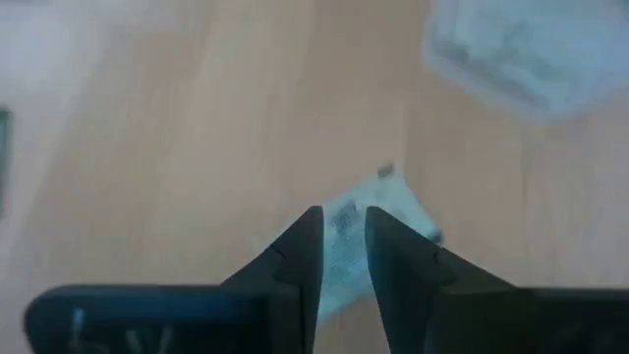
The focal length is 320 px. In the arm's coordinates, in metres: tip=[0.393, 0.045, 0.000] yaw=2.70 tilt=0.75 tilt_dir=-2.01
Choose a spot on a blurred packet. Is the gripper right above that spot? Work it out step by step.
Blurred packet: at (345, 252)
Going straight down, the gripper lands at: (342, 235)
Gap right in the picture ≈ 0.001 m
Gap up in the picture ≈ -0.006 m
Picture right, in the arm's axes = (cos(yaw), sin(yaw)) = (cos(2.70), sin(2.70)) = (-0.904, 0.427)
Picture up, in the arm's axes = (-sin(yaw), cos(yaw)) = (-0.427, -0.904)
Move = gap right × picture right + gap up × picture up = 0.001 × (-0.904, 0.427) + (-0.006) × (-0.427, -0.904) = (0.002, 0.006) m
Target = tip + move = (0.393, 0.045) + (0.002, 0.006) = (0.395, 0.051) m
Distance to move = √(0.002² + 0.006²) = 0.006 m
Lined up (within 0.02 m)? 0.006 < 0.02, so yes
